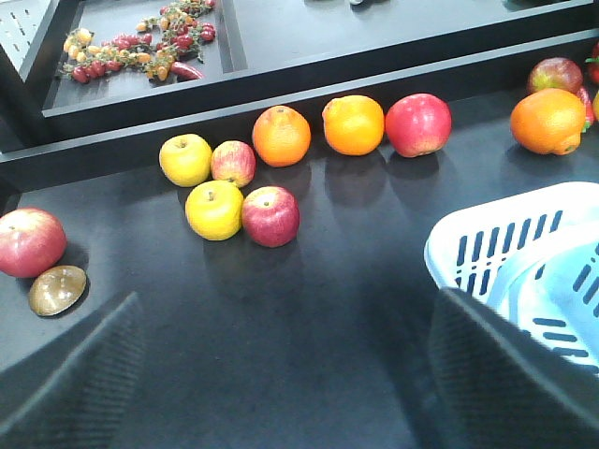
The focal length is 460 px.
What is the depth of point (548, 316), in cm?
50.7
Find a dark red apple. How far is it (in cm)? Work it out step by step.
Position in the image: (418, 119)
Edges: (387, 133), (450, 115)
Span in the image = √((450 - 387)² + (133 - 115)²) = 66 px
Physical span ≈ 9.0 cm
Depth = focal length × physical span / span in the image = 460 × 9.0 / 66 = 62.7 cm
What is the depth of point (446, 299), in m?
0.112
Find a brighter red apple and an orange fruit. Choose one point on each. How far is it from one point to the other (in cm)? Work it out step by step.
Brighter red apple: pixel (271, 210), depth ≈ 58.7 cm
Orange fruit: pixel (547, 121), depth ≈ 62.2 cm
Offset in the image plane ≈ 38.6 cm
Depth offset = 62.2 - 58.7 = 3.5 cm
Distance = √(offset in the image plane² + depth offset²) = √(38.6² + 3.5²) = 38.8 cm
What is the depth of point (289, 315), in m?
0.548
